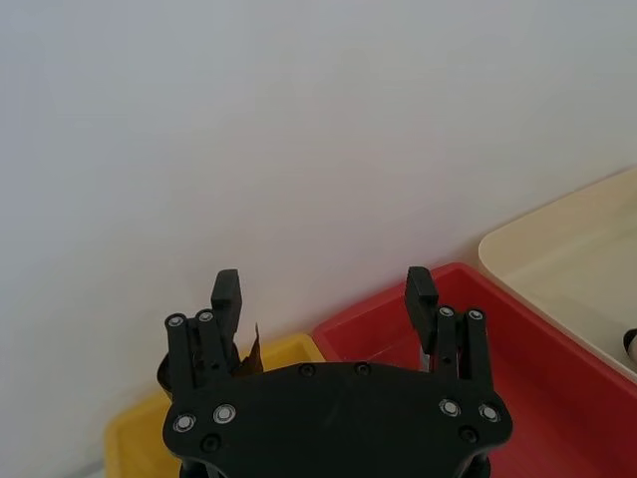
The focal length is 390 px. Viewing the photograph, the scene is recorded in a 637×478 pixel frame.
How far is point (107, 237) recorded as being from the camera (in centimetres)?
25.9

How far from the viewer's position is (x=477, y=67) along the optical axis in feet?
1.167

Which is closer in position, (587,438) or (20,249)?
(20,249)

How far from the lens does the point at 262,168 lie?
29.7 centimetres

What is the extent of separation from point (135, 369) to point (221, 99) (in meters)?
0.223

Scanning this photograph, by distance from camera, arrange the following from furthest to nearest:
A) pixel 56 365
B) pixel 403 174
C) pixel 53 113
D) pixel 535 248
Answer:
pixel 535 248 > pixel 403 174 > pixel 56 365 > pixel 53 113

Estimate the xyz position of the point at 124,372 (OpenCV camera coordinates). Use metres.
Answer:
(-0.156, 0.107, 0.311)

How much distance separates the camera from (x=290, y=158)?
30.5 centimetres

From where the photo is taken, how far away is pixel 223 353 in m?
0.143

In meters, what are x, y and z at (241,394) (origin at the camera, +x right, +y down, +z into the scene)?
(-0.023, 0.046, 0.116)

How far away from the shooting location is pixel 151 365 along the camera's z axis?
1.053ft

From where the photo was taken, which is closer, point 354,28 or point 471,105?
point 354,28

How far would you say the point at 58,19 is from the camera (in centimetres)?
20.6

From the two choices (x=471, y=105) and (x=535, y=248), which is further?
(x=535, y=248)

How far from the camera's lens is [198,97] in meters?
0.255

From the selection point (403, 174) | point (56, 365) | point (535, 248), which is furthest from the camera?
point (535, 248)

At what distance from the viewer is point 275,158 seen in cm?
29.9

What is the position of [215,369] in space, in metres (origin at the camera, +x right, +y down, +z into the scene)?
(-0.036, 0.046, 0.138)

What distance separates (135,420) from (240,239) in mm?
172

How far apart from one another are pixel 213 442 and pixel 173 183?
0.659ft

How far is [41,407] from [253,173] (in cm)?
23.6

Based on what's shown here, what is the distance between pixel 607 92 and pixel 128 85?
510 mm

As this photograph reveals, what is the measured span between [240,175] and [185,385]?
18.8 centimetres
